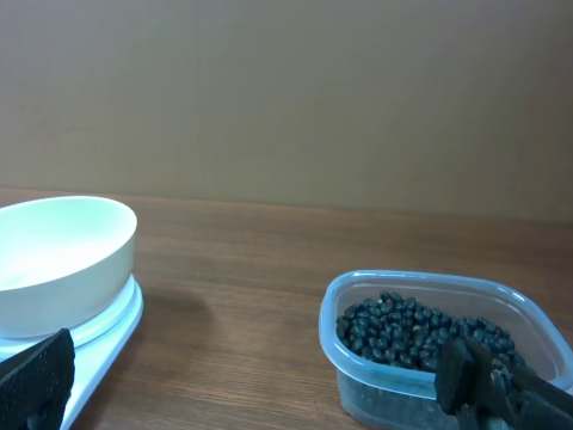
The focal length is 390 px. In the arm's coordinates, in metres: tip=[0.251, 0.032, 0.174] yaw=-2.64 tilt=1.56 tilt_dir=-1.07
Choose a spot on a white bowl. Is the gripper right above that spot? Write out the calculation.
White bowl: pixel (25, 269)
Spot straight below the gripper: below the picture
Gap right in the picture ≈ -0.241 m
Gap up in the picture ≈ 0.254 m
Picture right, in the arm's axes = (cos(yaw), sin(yaw)) = (cos(-2.64), sin(-2.64)) = (-0.877, -0.481)
Picture up, in the arm's axes = (-sin(yaw), cos(yaw)) = (0.481, -0.877)
Move = gap right × picture right + gap up × picture up = -0.241 × (-0.877, -0.481) + 0.254 × (0.481, -0.877) = (0.334, -0.107) m
New position = tip + move = (0.251, 0.032) + (0.334, -0.107) = (0.585, -0.075) m
Distance to move = √(0.334² + (-0.107)²) = 0.351 m
Lined up (within 0.02 m)? 0.351 ≥ 0.02, so no
